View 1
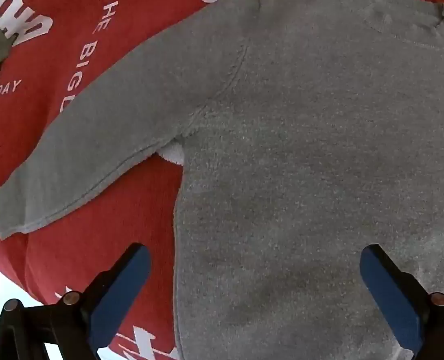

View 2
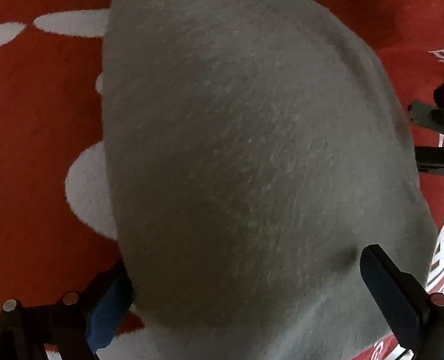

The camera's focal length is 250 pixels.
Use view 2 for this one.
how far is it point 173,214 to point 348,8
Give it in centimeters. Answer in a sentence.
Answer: The real-world distance between point 173,214 and point 348,8 is approximately 21.3 centimetres.
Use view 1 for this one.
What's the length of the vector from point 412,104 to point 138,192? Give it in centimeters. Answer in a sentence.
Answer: The vector from point 412,104 to point 138,192 has a length of 25.3 centimetres.
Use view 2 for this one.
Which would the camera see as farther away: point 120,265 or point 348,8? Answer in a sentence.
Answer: Given point 120,265 and point 348,8, the farther one from the lens is point 348,8.
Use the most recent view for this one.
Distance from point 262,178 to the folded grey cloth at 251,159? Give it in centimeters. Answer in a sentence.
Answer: In the real scene, the folded grey cloth at 251,159 and point 262,178 are separated by 0.9 centimetres, point to point.
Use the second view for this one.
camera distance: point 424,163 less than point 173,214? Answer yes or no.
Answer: no
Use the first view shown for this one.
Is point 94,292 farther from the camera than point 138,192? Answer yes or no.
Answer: no
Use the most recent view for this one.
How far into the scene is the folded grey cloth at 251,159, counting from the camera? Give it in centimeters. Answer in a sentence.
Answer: Along the camera's viewing axis, the folded grey cloth at 251,159 is 10.3 centimetres out.
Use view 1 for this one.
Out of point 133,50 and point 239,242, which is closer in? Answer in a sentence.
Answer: In the comparison between point 133,50 and point 239,242, the closer to the camera is point 239,242.
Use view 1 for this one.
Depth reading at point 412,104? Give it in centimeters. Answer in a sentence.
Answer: In camera coordinates, point 412,104 has a depth of 15.9 centimetres.
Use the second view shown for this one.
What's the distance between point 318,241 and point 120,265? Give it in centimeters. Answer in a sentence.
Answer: The distance separating point 318,241 and point 120,265 is roughly 8.9 centimetres.
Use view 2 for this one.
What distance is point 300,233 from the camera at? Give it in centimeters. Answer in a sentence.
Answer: The z-distance from the camera to point 300,233 is 10.6 centimetres.
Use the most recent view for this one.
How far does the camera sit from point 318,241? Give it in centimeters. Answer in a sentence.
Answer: The estimated depth of point 318,241 from the camera is 10.8 centimetres.
